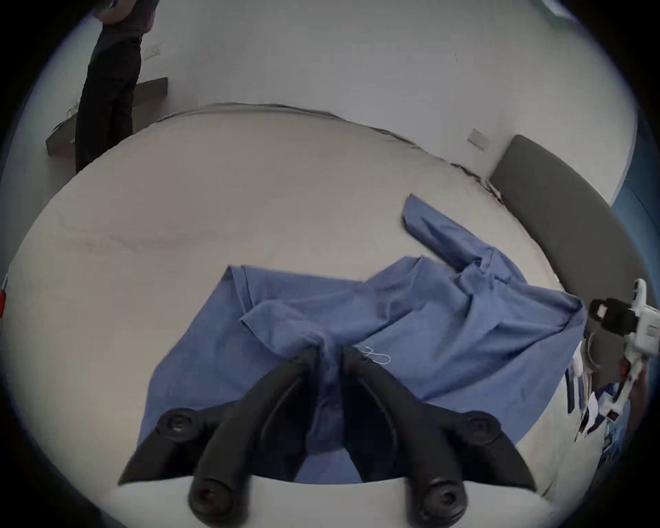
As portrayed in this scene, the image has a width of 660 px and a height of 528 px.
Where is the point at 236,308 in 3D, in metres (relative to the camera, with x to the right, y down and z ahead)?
(-0.076, 0.036, 0.145)

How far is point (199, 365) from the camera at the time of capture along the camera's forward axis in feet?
0.360

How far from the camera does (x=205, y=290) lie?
148 millimetres

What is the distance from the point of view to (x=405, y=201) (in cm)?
35.3

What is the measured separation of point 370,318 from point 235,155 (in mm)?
374

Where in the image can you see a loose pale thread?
[376,356]

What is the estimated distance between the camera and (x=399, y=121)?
0.882 metres

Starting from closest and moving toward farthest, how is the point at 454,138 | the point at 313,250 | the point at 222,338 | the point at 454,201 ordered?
the point at 222,338 → the point at 313,250 → the point at 454,201 → the point at 454,138

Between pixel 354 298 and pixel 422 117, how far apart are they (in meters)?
1.224

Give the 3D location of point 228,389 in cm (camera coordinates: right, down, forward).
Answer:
(-7.1, 8.7, 10.6)

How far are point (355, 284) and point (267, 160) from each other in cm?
29.4

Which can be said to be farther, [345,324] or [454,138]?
[454,138]

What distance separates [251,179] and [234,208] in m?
0.079

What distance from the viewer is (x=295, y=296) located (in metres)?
0.164

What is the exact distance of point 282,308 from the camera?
148 mm

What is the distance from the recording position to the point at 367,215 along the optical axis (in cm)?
28.1

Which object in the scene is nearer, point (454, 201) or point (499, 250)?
point (499, 250)

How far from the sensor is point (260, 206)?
233 millimetres
